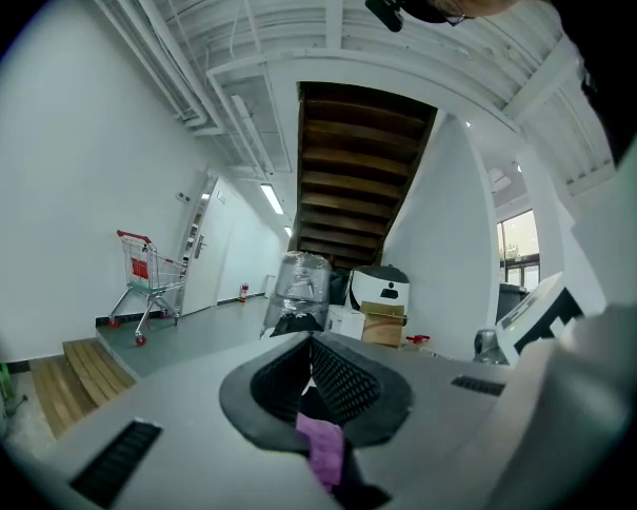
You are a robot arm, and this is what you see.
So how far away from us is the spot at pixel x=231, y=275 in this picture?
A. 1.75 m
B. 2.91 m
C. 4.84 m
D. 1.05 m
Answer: B. 2.91 m
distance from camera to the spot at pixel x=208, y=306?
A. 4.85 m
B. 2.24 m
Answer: B. 2.24 m
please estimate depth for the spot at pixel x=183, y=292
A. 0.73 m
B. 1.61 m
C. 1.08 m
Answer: B. 1.61 m
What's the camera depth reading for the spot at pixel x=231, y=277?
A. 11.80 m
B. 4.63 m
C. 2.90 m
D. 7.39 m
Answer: C. 2.90 m
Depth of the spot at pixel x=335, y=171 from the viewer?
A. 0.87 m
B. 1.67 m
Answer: B. 1.67 m
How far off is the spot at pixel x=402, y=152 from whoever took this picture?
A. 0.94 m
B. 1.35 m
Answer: B. 1.35 m
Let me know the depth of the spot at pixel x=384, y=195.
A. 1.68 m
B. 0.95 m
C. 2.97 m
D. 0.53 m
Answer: A. 1.68 m
